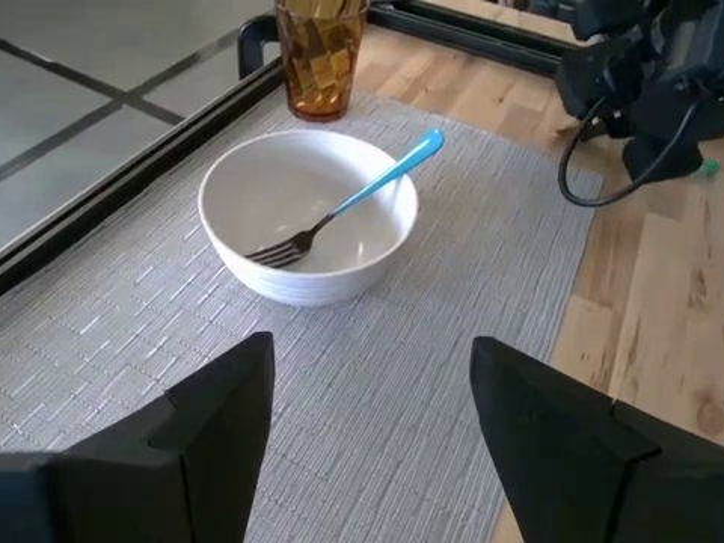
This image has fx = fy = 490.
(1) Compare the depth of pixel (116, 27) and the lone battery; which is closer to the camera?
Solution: no lone battery visible
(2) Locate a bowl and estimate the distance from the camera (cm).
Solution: (303, 211), 44.0 cm
